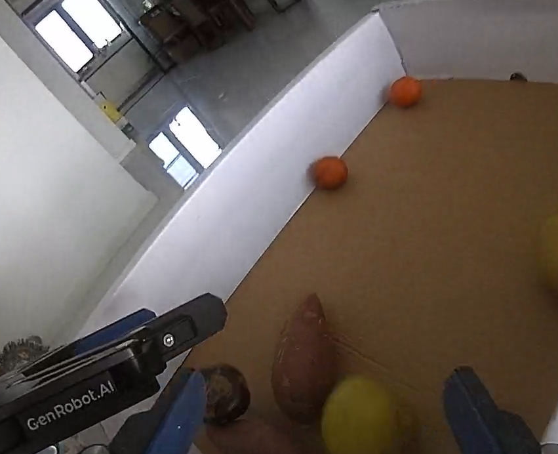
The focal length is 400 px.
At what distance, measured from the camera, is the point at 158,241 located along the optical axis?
11.93 inches

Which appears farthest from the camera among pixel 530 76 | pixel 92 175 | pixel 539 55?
pixel 92 175

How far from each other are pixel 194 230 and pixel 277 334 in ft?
0.347

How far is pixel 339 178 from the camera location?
0.357 m

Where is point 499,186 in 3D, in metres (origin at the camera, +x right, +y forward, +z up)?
(0.159, 0.261, 0.033)

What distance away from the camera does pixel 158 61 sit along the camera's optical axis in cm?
466.0

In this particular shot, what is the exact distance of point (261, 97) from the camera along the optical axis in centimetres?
229.0

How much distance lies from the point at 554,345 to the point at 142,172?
275.2 cm

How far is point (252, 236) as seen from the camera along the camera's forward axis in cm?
35.6

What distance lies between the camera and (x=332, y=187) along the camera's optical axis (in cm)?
36.4

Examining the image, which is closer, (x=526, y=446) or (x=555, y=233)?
(x=526, y=446)

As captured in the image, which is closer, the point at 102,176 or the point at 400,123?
the point at 400,123

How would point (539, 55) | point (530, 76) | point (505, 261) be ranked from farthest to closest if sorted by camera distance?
point (530, 76)
point (539, 55)
point (505, 261)

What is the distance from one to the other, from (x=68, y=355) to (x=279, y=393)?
11.8 cm

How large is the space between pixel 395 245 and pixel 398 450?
0.149 metres

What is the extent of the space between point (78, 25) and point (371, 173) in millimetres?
5161

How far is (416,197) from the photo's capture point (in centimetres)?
30.2

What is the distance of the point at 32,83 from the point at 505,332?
196.0cm

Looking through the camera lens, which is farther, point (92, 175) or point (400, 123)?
point (92, 175)

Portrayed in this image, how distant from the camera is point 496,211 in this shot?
0.250 m

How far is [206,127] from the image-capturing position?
2.491 meters

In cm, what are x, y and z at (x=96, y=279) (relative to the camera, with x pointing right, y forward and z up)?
(-97.5, 197.5, -25.3)

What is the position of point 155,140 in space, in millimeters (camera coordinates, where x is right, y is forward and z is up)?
(-963, 3000, 684)
